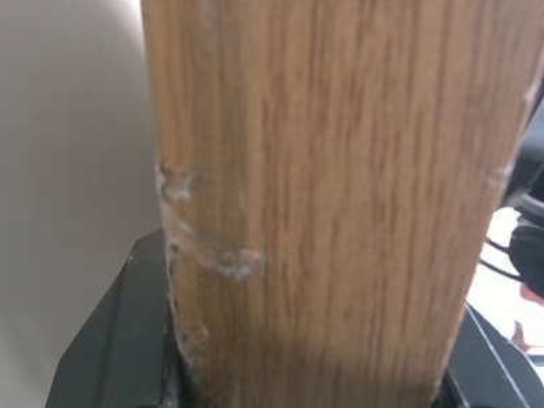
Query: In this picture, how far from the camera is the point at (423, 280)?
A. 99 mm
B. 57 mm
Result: B
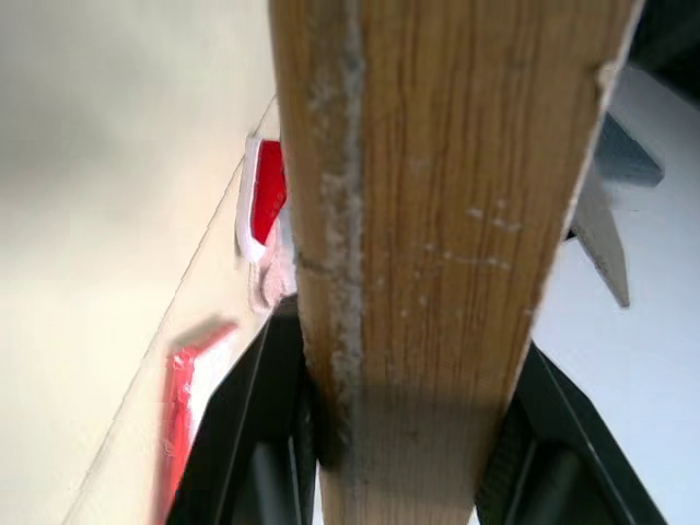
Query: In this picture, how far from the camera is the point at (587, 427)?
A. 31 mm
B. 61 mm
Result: B
